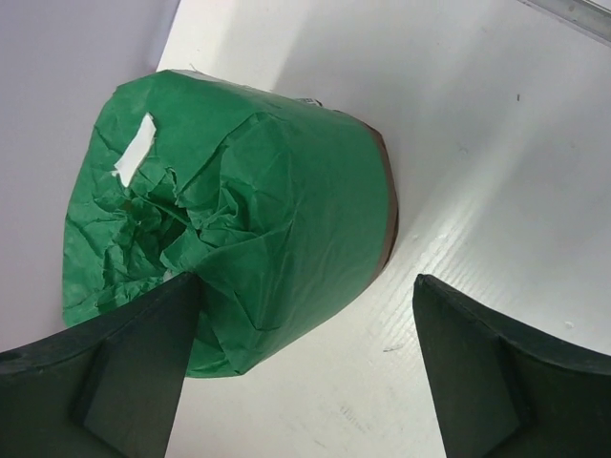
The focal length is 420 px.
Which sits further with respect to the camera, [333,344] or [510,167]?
[333,344]

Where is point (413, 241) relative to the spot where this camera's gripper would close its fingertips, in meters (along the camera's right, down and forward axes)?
(0.058, -0.011, 0.070)

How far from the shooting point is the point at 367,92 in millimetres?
219

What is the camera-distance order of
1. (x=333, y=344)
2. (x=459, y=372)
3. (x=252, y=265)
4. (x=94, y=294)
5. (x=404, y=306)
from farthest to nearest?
(x=333, y=344), (x=404, y=306), (x=94, y=294), (x=252, y=265), (x=459, y=372)

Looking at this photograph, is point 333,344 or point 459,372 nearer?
point 459,372

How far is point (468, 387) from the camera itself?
9.6 centimetres

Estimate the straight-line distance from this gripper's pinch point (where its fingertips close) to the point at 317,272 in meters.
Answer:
0.005

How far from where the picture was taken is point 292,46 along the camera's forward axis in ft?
0.780

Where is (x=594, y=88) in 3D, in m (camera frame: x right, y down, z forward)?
(0.121, -0.059, 0.170)

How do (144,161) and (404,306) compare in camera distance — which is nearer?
(144,161)

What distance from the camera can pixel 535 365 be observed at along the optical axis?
0.222 feet

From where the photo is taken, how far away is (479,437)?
0.090 meters

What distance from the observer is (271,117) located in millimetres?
124

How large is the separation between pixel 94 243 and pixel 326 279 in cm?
8.6

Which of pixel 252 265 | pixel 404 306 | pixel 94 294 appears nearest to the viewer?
pixel 252 265

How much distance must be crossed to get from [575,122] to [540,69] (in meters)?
0.028

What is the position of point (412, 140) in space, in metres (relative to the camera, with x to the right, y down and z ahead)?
(0.055, -0.045, 0.211)

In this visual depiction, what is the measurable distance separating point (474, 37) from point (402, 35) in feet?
0.116

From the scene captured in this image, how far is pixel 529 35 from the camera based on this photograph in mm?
179

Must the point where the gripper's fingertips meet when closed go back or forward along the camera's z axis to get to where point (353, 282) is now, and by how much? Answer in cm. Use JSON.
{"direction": "forward", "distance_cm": 4.4}

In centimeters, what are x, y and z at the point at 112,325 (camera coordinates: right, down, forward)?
(-4.3, 2.2, 9.3)

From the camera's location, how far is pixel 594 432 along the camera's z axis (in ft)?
0.180

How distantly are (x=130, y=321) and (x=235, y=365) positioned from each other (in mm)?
53

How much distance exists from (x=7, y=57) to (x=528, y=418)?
0.956ft

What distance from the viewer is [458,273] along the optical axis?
0.210m

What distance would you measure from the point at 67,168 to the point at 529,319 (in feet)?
1.049

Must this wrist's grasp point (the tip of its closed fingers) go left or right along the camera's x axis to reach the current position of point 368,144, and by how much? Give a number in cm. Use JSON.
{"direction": "right", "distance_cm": 3.0}
